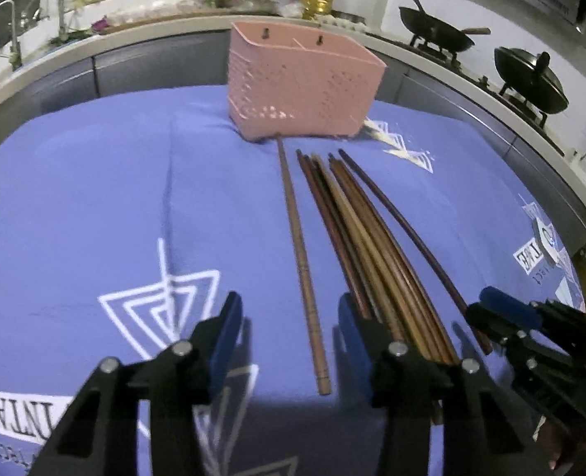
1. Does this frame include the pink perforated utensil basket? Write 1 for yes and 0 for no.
1
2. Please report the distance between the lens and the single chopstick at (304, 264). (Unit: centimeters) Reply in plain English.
Roughly 16.9 cm from the viewpoint.
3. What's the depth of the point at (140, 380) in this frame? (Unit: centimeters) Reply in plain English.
Somewhere near 6.2 cm.
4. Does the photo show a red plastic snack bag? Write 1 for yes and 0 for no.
0
